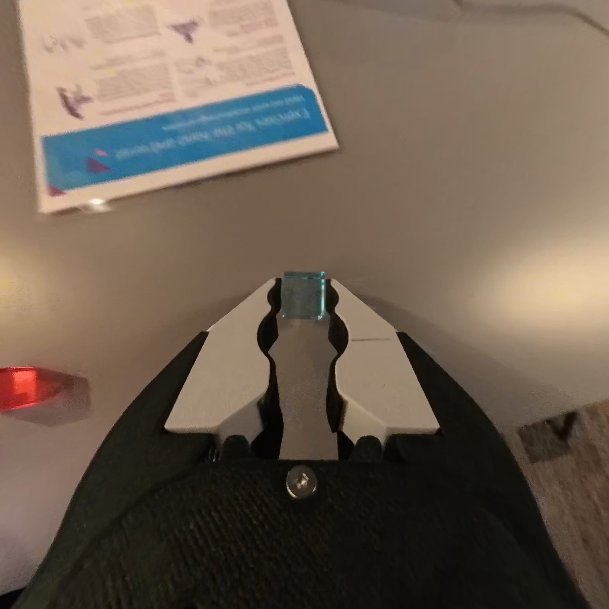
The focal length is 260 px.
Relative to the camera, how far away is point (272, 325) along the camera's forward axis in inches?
4.21

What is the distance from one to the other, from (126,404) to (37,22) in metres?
0.316

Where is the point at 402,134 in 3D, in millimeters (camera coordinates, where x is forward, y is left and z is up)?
(202, -78, 135)

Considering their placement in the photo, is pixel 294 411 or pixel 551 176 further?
pixel 551 176

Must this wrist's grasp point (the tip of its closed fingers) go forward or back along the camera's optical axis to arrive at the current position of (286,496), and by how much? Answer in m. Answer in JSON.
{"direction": "back", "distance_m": 0.105}

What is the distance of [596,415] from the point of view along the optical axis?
82.0cm

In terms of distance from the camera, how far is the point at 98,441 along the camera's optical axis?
157mm

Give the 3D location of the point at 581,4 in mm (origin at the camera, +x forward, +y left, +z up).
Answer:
(231, -250, 271)

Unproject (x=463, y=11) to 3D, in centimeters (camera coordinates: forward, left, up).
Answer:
(22.6, -14.0, 25.9)

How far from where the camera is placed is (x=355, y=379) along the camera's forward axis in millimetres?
76

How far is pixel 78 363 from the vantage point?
0.539ft

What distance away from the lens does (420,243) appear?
18.6 cm

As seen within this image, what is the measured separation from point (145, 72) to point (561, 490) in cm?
130.8

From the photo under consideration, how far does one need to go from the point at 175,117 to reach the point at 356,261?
179mm

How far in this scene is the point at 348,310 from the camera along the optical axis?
0.106 metres

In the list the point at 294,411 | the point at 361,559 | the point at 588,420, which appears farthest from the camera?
the point at 588,420

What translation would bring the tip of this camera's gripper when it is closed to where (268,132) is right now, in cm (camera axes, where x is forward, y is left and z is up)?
(4.5, 2.7, 12.0)

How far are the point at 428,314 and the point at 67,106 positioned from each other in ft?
1.026

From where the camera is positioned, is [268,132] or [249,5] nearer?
[268,132]

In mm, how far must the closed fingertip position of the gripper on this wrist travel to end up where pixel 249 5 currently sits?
257

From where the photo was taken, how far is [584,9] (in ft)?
0.754

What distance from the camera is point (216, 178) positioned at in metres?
0.190

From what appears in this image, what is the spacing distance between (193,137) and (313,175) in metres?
0.097

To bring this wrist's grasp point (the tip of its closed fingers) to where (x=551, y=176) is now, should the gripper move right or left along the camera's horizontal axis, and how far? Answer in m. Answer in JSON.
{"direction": "right", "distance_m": 0.192}

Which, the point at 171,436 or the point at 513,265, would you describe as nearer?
the point at 171,436

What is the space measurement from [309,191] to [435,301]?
0.121 m

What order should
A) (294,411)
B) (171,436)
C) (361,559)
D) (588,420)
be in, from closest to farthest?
1. (361,559)
2. (171,436)
3. (294,411)
4. (588,420)
